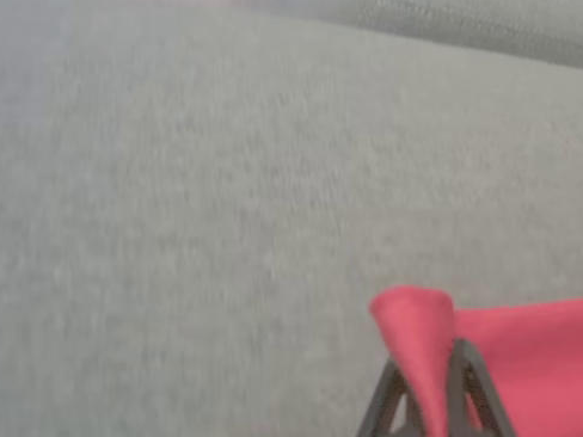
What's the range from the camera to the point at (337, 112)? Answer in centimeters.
About 26.3 cm

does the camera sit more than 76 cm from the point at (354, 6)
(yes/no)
No

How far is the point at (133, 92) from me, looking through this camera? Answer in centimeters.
About 25.3 cm

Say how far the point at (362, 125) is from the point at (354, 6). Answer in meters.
About 0.314 m

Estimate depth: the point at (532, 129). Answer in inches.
About 11.1 in

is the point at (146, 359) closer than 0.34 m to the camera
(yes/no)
Yes

